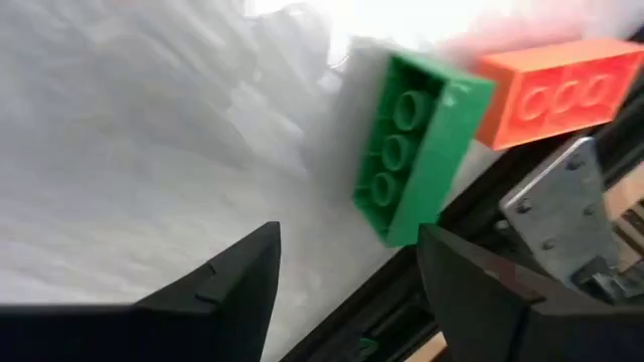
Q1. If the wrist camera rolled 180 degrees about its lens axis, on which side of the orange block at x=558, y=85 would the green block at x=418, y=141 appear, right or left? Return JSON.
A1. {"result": "right"}

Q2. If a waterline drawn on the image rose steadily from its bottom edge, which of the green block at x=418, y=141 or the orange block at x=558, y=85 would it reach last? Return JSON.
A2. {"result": "the orange block"}

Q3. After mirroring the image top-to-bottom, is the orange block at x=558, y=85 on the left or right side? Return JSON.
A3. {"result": "right"}

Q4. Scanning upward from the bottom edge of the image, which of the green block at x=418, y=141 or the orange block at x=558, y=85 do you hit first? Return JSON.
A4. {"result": "the green block"}

